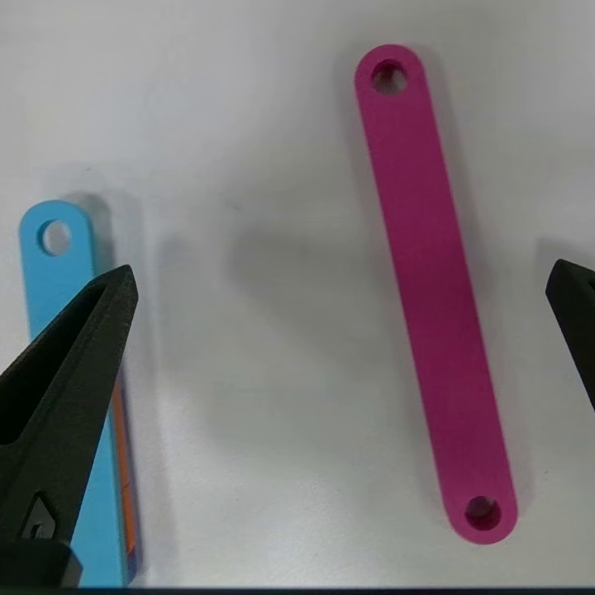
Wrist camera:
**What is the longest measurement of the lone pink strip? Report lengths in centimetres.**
12.6 cm.

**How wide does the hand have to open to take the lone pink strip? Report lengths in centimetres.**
1.8 cm.

